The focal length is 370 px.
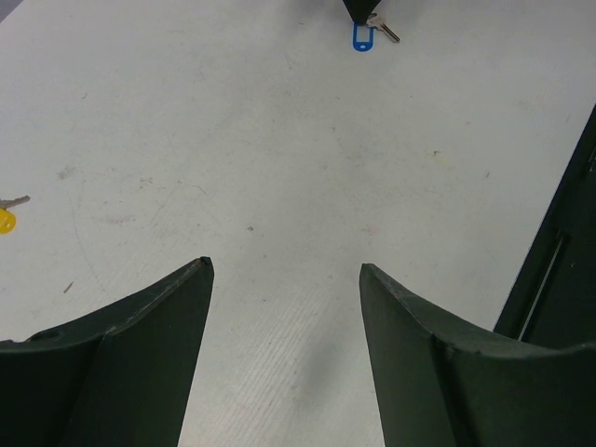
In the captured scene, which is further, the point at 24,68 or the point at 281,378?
the point at 24,68

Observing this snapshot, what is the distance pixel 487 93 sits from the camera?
36.2 cm

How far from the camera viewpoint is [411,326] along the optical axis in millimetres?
84

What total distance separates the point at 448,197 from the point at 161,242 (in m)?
0.272

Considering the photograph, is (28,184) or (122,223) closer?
(122,223)

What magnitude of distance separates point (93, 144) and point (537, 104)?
0.463 metres

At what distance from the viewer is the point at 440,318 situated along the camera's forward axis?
0.290 ft

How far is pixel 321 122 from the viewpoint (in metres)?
0.376

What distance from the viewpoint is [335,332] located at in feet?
0.996

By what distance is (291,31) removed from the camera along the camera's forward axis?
1.389 feet

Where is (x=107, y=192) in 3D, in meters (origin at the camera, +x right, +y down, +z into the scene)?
(-0.197, -0.037, 0.380)

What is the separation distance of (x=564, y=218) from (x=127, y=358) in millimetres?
359

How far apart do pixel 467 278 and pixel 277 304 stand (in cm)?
16.2

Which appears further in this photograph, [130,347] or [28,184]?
[28,184]

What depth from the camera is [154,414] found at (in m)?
0.094

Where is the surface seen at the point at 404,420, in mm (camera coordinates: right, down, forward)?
(26, 46, 87)

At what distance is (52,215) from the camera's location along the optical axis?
37.9cm
